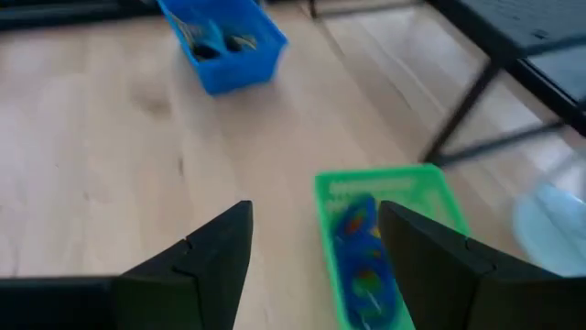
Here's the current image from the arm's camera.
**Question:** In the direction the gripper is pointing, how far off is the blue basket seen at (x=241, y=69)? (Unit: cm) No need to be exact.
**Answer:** 27

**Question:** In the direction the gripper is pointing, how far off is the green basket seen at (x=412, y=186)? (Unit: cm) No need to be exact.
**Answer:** 15

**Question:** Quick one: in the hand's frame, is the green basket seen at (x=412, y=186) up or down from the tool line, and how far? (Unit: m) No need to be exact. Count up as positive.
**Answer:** -0.06

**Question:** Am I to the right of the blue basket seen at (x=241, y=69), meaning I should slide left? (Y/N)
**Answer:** Y

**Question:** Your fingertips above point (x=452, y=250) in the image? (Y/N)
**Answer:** Y

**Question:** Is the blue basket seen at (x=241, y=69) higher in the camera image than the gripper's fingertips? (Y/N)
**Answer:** Y

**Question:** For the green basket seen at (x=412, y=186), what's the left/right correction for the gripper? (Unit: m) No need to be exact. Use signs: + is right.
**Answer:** 0.10

